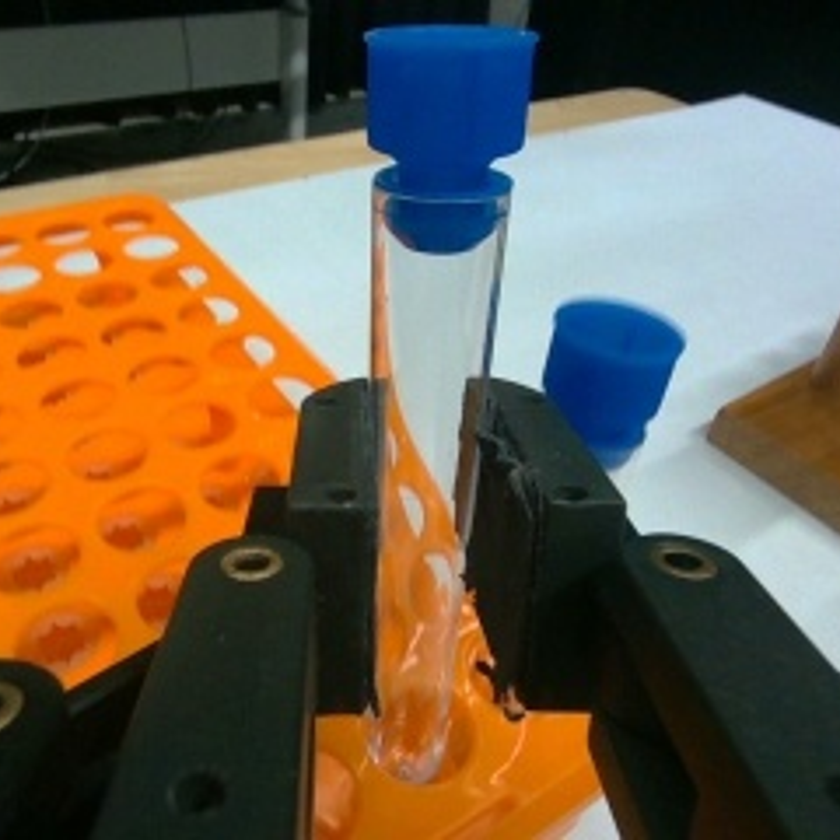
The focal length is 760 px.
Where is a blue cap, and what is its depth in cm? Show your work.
Position in the image: (446, 71)
Opposite edges: (369, 110), (526, 110)
Apparent span = 526 - 369 = 157 px
Physical span ≈ 1.3 cm
Depth = focal length × physical span / apparent span = 760 × 1.3 / 157 = 6.3 cm
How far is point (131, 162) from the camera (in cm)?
194.7
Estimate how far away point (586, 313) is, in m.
0.100
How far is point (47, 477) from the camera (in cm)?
16.8
